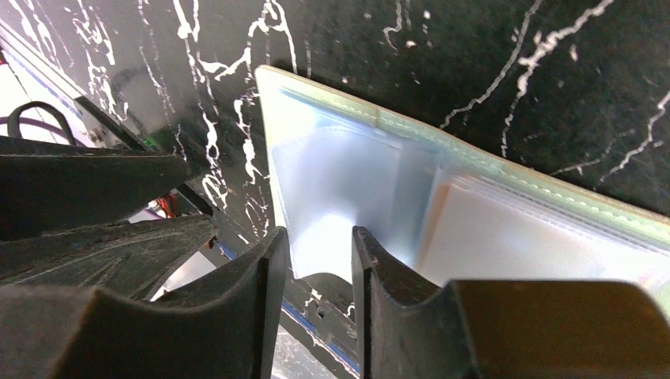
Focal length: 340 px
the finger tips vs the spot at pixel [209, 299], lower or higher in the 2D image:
higher
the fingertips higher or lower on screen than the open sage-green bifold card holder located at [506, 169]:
lower
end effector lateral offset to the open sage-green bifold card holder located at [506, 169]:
5.8 cm to the right
